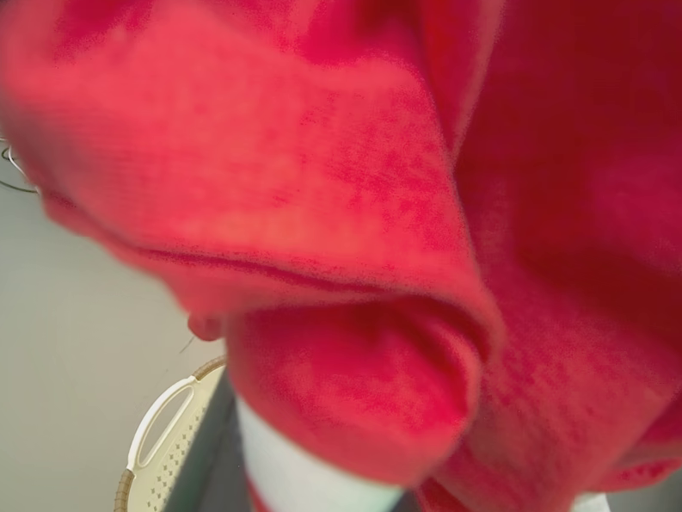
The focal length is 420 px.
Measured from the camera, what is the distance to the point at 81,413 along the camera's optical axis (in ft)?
1.993

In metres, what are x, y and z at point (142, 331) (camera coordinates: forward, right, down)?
(0.720, -0.358, 0.136)

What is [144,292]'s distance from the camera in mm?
788

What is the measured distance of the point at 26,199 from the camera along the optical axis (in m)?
1.052

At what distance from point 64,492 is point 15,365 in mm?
286

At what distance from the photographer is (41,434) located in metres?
0.583

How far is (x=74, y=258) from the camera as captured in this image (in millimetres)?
876

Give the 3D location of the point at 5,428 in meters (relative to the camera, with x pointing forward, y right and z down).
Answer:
(0.590, -0.528, 0.273)

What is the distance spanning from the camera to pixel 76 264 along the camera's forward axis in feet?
2.815

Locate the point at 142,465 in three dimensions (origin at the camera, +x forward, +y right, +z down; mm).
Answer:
(415, -209, 221)

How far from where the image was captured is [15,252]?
35.40 inches

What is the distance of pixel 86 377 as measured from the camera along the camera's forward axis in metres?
0.655

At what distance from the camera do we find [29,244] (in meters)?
0.916
